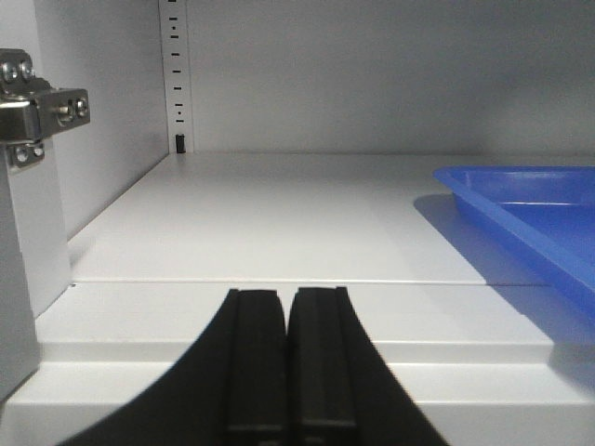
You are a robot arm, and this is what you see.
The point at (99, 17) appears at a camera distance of 35cm.
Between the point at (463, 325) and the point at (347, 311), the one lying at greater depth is the point at (463, 325).
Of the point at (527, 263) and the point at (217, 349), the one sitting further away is the point at (527, 263).
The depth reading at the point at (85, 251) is 29cm.
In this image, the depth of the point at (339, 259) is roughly 28cm.
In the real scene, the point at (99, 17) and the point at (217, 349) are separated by 33cm, point to point.
